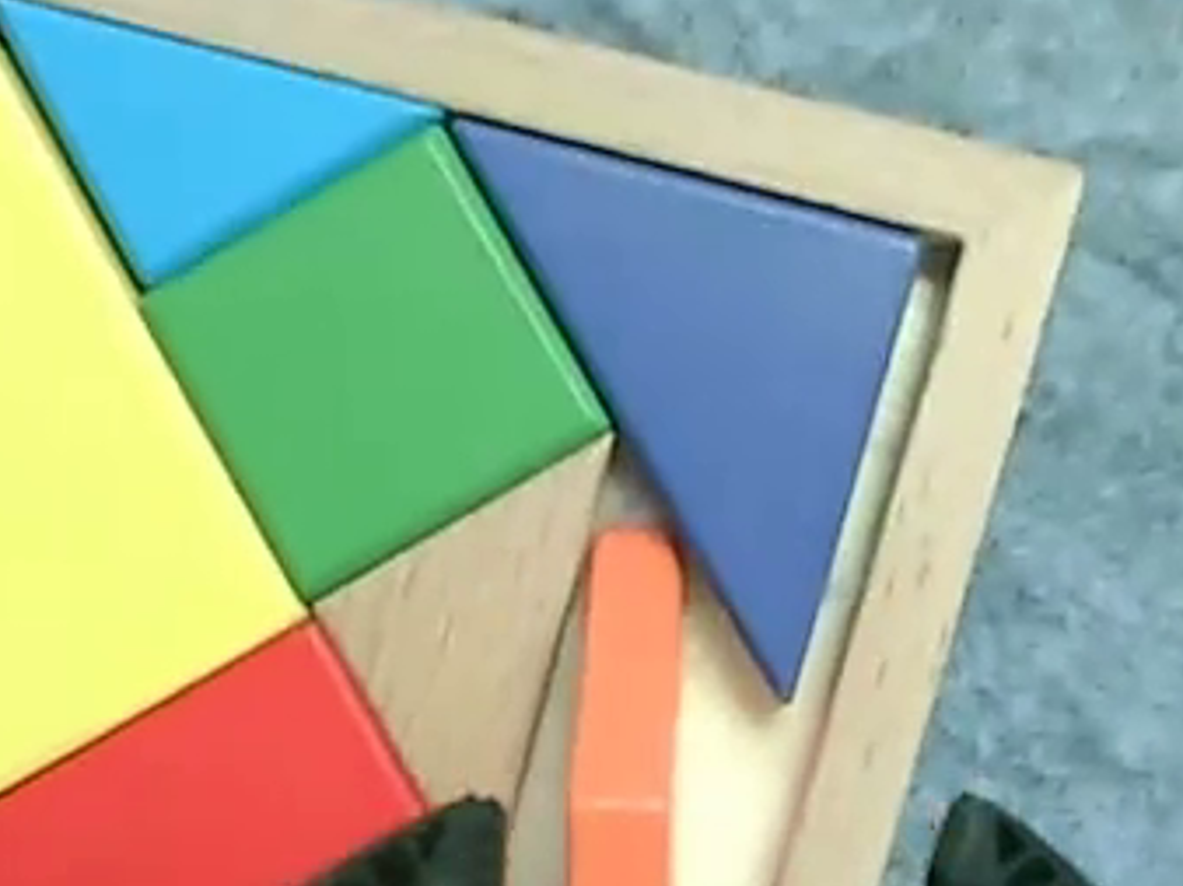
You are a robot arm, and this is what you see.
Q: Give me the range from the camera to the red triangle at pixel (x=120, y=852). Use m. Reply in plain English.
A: The red triangle at pixel (x=120, y=852) has a depth from the camera of 0.163 m.
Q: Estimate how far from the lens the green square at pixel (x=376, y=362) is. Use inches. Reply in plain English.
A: In camera coordinates, the green square at pixel (x=376, y=362) has a depth of 6.3 in.
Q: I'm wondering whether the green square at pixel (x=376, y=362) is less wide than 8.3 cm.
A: yep
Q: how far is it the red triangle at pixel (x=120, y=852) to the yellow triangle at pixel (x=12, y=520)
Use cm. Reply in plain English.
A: The estimated distance from the yellow triangle at pixel (x=12, y=520) to the red triangle at pixel (x=120, y=852) is 3.6 cm.
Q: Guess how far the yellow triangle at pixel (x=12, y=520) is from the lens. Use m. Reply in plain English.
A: Relative to the camera, the yellow triangle at pixel (x=12, y=520) sits at a depth of 0.165 m.
